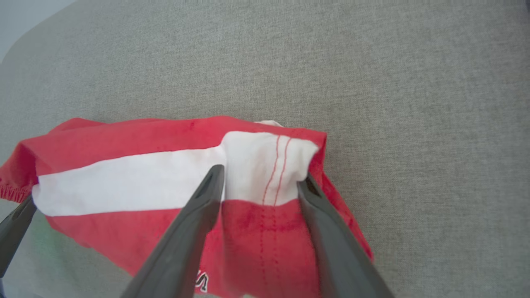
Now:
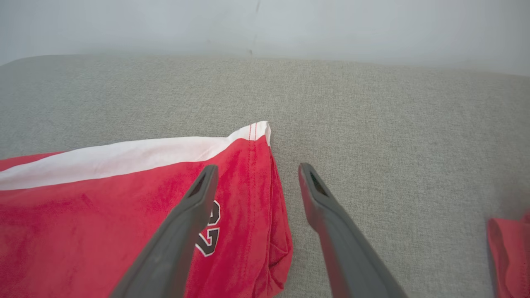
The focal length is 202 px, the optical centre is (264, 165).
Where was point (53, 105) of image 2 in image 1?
[54, 47]
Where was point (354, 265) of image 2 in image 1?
on the gripper
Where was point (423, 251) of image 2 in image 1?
[446, 11]
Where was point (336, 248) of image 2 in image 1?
on the gripper
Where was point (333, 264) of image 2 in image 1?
on the gripper
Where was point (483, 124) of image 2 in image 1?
out of view
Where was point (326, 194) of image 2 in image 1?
on the gripper
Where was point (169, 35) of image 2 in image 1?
out of view
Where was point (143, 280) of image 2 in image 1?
on the gripper
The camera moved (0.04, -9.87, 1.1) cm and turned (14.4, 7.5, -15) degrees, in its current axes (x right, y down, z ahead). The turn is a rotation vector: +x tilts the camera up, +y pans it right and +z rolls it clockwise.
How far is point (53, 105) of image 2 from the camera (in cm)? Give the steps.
Match in image 1: (54, 47)
Lens distortion: too large to triangulate
Depth by eye ≈ 27.3 cm
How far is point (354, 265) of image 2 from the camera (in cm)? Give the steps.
Match in image 1: it moves with the camera, so can't triangulate
Depth by eye ≈ 5.9 cm
